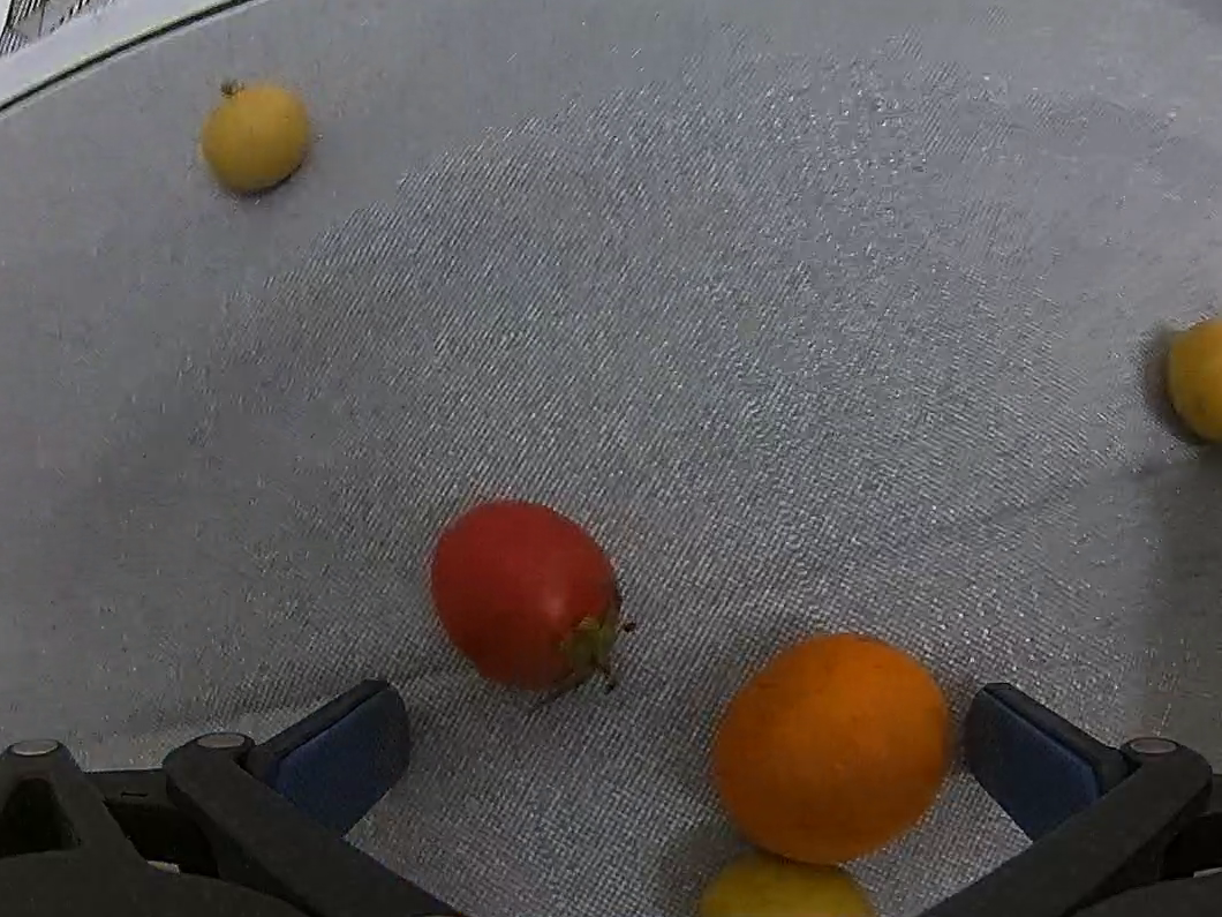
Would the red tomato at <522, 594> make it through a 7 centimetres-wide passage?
Yes
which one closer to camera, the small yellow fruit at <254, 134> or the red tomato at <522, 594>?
The red tomato
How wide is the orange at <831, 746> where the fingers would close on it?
Approx. 3.8 centimetres
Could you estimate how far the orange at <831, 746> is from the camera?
Approx. 11.7 centimetres
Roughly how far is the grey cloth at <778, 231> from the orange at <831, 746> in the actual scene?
Approx. 10.3 centimetres
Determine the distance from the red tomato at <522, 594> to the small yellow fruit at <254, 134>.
Approx. 12.3 centimetres
